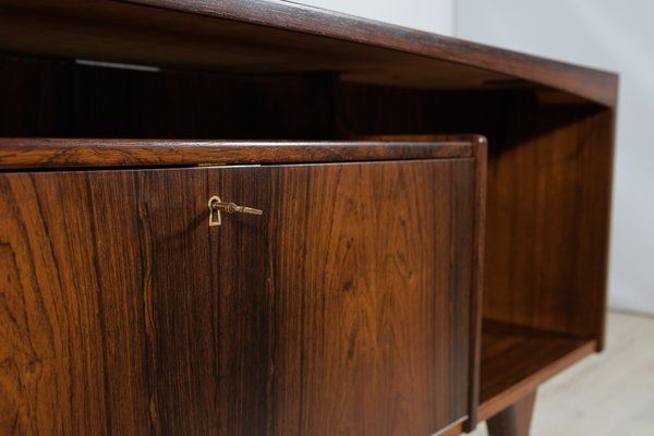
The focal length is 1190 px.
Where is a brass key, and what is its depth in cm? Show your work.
Pixel: (227, 208)
Edge pixels: (209, 209), (262, 210)
Size in pixels = √((262 − 209)² + (210 − 209)²) = 53 px
Real size ≈ 4.5 cm
Depth = focal length × real size ÷ size in pixels = 1190 × 4.5 ÷ 53 = 101.0 cm
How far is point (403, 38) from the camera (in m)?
1.18
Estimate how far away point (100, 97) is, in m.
1.40
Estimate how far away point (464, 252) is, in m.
1.25
